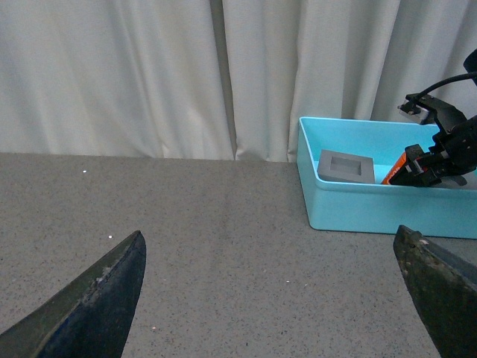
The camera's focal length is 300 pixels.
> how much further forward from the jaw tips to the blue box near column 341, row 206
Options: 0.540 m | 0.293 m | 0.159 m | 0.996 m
0.293 m
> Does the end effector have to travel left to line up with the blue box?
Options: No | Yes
No
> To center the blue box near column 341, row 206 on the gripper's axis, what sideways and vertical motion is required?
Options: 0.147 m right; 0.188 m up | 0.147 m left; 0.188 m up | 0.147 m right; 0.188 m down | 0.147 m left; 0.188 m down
0.147 m right; 0.188 m down
